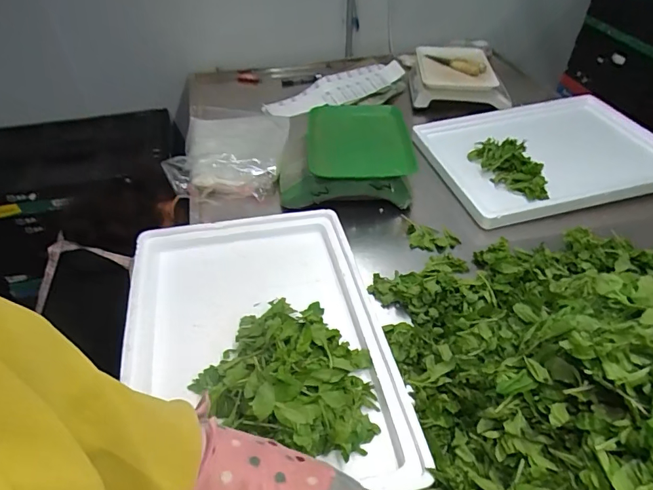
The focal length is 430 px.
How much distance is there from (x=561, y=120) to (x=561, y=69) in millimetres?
1020

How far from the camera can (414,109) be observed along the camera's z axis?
1296 mm

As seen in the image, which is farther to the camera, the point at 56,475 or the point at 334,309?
the point at 334,309

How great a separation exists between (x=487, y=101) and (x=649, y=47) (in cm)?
63.7

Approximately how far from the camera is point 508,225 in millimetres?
914

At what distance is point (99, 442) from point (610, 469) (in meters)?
0.417

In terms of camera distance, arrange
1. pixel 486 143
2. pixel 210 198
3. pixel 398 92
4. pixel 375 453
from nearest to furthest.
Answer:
pixel 375 453
pixel 210 198
pixel 486 143
pixel 398 92

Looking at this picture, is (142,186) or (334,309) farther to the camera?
(142,186)

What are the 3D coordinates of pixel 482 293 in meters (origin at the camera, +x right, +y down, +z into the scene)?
(0.252, 0.078, 0.700)

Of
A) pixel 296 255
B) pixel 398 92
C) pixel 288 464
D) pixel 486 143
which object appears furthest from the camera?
pixel 398 92

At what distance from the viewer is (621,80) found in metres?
1.535

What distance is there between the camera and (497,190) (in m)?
0.966

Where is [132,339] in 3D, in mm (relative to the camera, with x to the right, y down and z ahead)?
(-282, 138, 629)

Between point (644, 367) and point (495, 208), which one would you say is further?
point (495, 208)

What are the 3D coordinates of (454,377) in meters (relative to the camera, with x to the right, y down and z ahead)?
(0.176, 0.183, 0.597)

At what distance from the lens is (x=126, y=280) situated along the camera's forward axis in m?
0.921

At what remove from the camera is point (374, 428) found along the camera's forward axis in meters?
0.560

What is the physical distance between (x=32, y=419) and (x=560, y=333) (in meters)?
0.483

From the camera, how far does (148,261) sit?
75.4 cm

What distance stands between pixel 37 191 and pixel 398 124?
0.942m

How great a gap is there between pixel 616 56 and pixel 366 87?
0.892m

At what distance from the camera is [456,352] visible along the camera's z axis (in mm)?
634

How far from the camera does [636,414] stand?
15.77 inches
